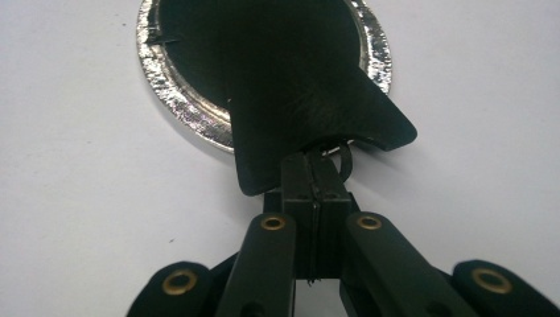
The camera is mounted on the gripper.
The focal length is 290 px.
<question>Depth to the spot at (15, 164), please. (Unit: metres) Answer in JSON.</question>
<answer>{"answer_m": 0.124}</answer>
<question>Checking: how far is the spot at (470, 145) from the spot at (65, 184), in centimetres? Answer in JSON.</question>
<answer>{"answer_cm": 17.7}</answer>
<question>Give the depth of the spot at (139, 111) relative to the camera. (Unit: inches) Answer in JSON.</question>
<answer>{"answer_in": 5.4}</answer>
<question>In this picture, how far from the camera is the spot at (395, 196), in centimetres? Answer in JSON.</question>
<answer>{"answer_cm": 11.7}</answer>
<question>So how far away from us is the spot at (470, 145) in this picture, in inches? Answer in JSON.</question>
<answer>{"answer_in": 5.1}</answer>
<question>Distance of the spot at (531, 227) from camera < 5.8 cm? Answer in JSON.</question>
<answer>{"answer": false}</answer>
